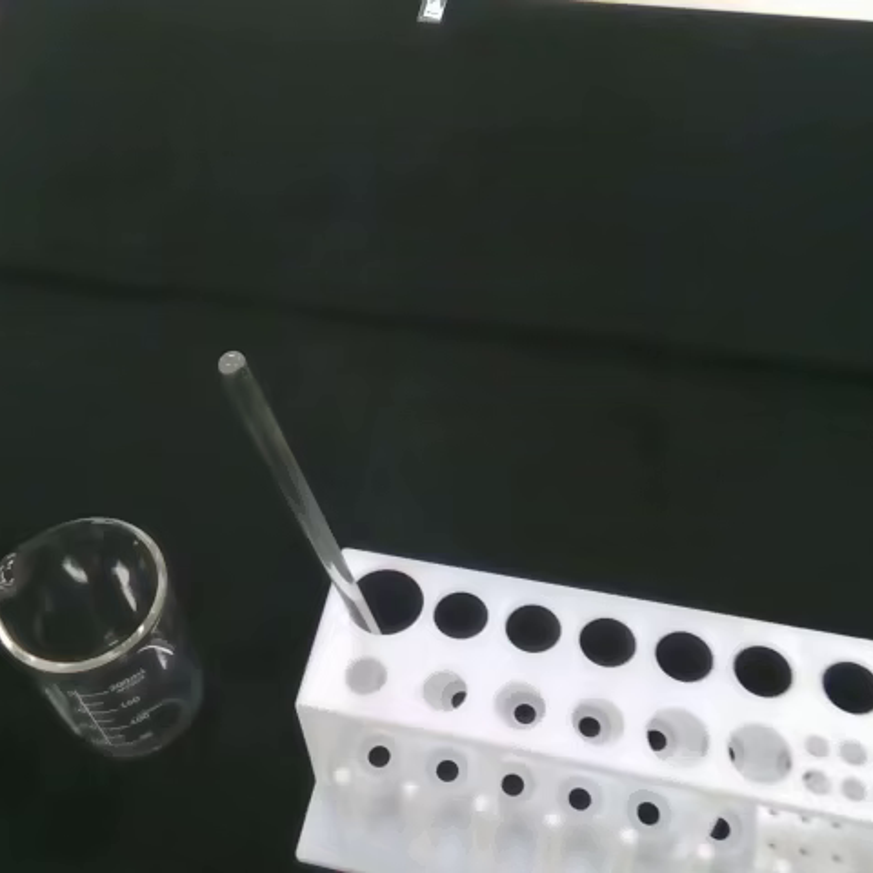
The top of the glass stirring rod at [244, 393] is 244 millimeters above the table.
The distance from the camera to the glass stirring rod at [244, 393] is 317 millimeters.
